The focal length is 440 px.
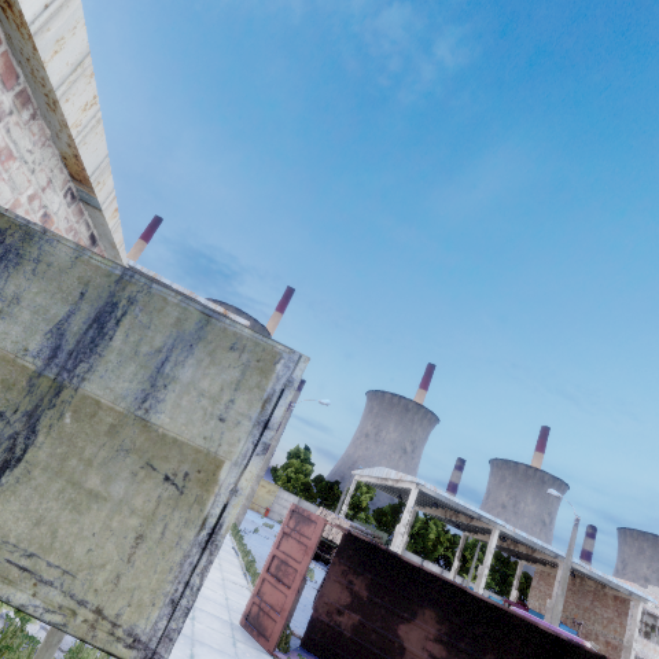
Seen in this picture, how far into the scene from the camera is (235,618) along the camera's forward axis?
35.9 ft

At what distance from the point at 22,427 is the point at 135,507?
0.74m

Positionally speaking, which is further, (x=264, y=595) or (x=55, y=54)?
(x=264, y=595)

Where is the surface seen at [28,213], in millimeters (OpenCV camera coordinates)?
(-2785, -1062, 3881)

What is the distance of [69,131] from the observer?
3.52 m

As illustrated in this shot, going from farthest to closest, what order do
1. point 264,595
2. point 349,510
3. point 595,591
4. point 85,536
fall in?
point 349,510
point 595,591
point 264,595
point 85,536

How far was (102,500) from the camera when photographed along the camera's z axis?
2195mm

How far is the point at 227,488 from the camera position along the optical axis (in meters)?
2.34

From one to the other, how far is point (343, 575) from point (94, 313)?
1126 centimetres

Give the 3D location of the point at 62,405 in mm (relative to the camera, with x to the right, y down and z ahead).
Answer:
(-1464, 419, 2294)

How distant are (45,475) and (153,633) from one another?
0.96m

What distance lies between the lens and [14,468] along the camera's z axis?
2.15 metres

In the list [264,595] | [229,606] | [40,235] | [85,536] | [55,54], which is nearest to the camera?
[85,536]

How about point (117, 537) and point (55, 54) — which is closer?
point (117, 537)

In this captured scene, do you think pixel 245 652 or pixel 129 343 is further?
pixel 245 652

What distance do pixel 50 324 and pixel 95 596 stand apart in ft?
4.78

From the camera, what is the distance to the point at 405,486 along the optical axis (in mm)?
33831

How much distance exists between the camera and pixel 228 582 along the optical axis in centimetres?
1402

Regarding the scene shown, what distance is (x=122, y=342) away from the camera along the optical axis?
8.08 ft

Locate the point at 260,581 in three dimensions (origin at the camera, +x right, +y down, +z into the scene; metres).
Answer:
(-1.76, 6.28, 10.69)

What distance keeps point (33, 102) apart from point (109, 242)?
7.53ft

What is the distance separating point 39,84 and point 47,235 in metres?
1.41

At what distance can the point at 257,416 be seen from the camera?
8.18ft
